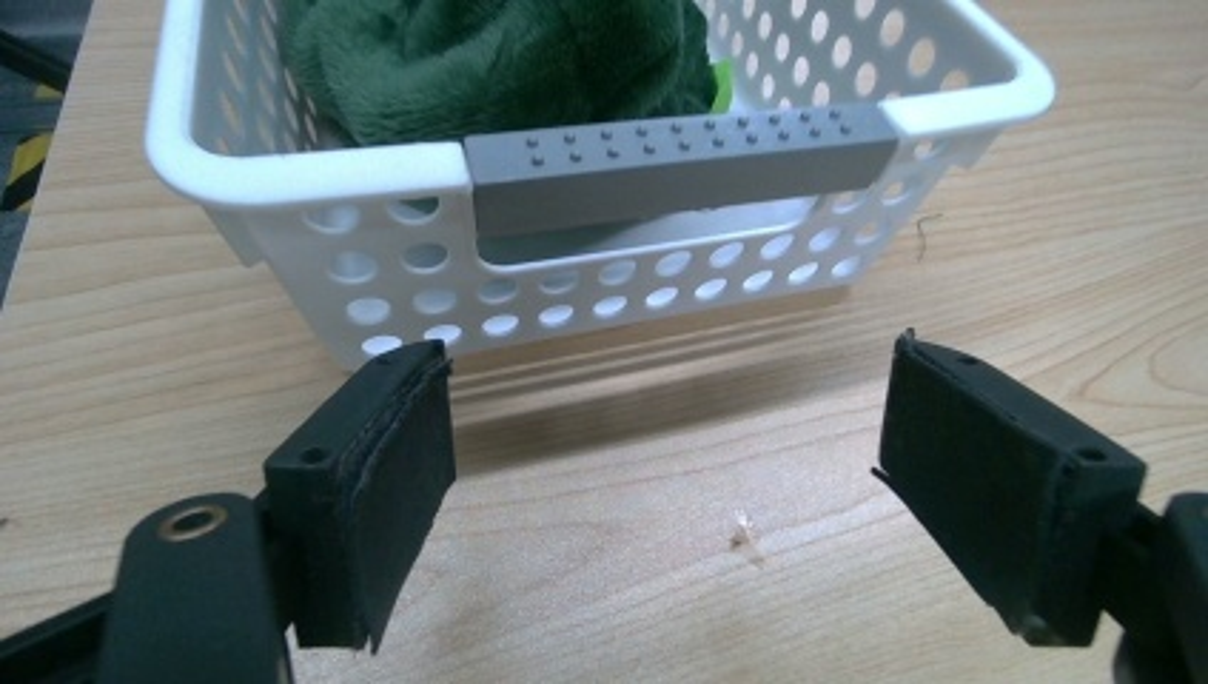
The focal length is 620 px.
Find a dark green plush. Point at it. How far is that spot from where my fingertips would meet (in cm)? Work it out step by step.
Where the fingertips would meet: at (657, 383), depth ~ 11.4 cm
Dark green plush: at (417, 69), depth ~ 13.5 cm
Ahead = object depth - fingertip depth = 13.5 - 11.4 = 2.1 cm
Right of the fingertips ~ -5.1 cm
Down from the fingertips ~ -6.7 cm
Straight-line distance = sqrt(ahead**2 + right**2 + down**2) = sqrt(2.1**2 + (-5.1)**2 + (-6.7)**2) = 8.7 cm
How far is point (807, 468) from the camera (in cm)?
15.7
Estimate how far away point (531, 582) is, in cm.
13.6
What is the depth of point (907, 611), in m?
0.140
